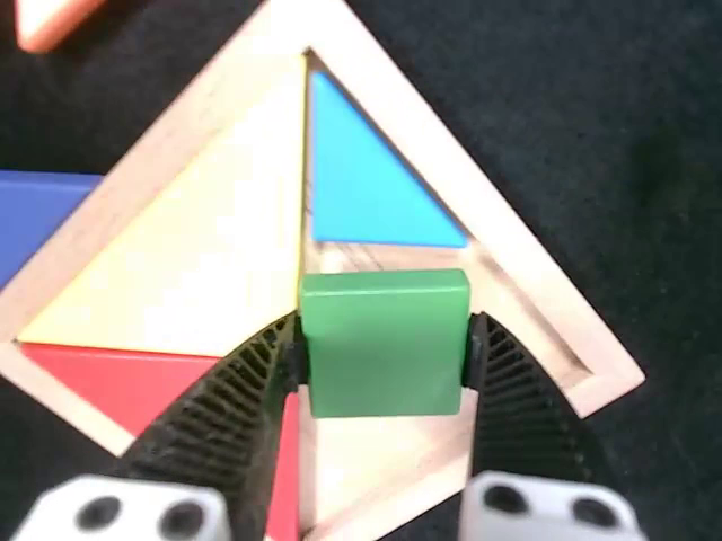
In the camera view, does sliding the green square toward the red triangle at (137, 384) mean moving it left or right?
left
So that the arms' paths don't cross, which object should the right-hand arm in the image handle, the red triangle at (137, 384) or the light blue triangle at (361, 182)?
the light blue triangle
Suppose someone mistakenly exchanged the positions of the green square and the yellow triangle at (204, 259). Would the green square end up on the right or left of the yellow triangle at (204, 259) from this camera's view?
left
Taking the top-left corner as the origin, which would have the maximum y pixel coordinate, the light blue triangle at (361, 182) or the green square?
the green square
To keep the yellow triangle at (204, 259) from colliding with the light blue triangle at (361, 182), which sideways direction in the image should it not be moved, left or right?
right
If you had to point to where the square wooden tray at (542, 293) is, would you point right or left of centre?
right
